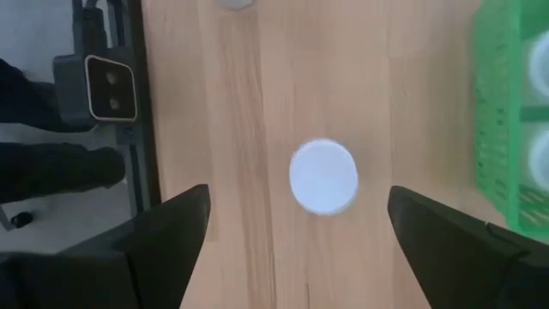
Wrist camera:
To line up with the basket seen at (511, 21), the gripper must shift right.
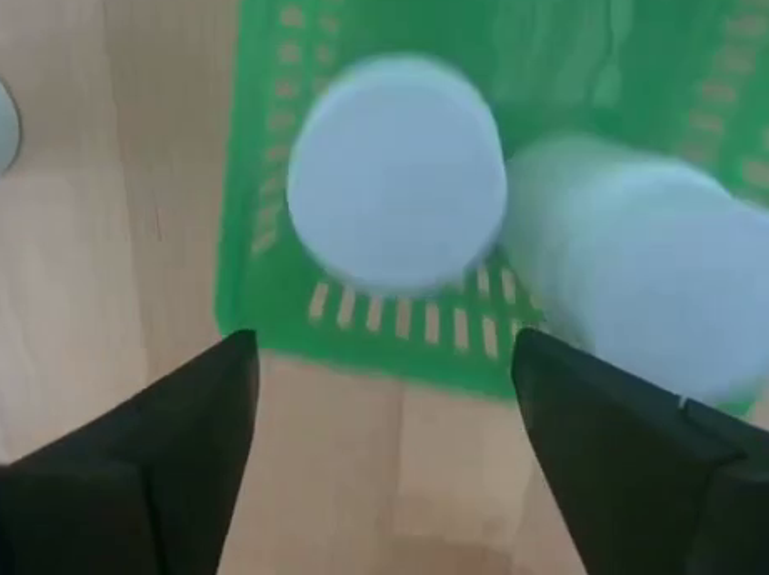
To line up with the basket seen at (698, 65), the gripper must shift right.
